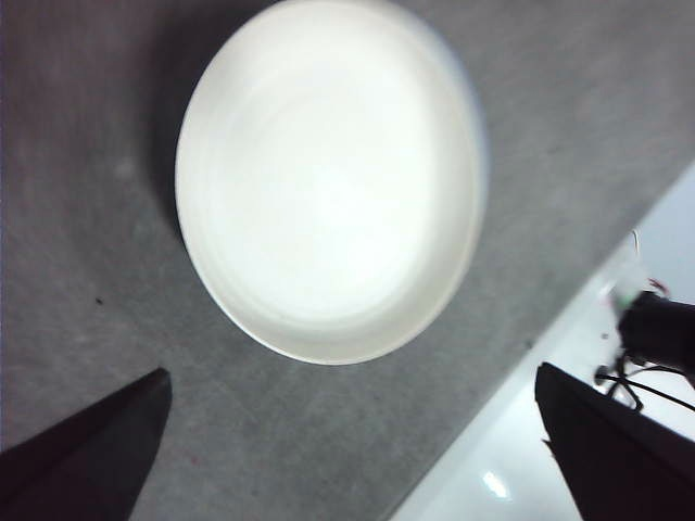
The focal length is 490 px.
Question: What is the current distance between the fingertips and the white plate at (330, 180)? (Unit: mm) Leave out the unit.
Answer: 205

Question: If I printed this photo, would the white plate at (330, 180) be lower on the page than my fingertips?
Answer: no

